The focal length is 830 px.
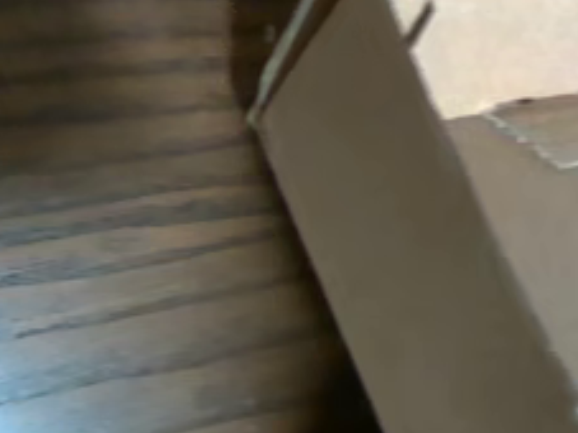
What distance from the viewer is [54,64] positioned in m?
0.128

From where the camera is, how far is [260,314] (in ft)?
0.526

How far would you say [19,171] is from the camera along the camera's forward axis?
5.05 inches

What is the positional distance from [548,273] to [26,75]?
9.9cm

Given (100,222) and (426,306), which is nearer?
(426,306)

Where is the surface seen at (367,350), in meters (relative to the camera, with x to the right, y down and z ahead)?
(0.012, 0.021, 0.132)

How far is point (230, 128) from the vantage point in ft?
0.489

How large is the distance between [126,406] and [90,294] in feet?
0.074

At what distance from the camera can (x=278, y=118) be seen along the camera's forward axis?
139mm

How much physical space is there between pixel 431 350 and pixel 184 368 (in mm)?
54

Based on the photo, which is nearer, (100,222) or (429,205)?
(429,205)

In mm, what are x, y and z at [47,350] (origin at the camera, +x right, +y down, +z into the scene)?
(-40, 22, 136)

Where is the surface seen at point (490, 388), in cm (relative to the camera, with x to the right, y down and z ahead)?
(2.6, 2.2, 10.6)

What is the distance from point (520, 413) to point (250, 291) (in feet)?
0.220

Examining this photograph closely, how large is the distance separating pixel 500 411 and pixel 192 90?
74 mm

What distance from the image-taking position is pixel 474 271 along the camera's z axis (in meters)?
0.104

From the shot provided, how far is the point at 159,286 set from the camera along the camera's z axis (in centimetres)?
14.6

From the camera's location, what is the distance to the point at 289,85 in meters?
0.133

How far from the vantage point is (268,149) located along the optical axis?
144 mm

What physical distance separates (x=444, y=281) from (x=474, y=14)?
0.145 ft
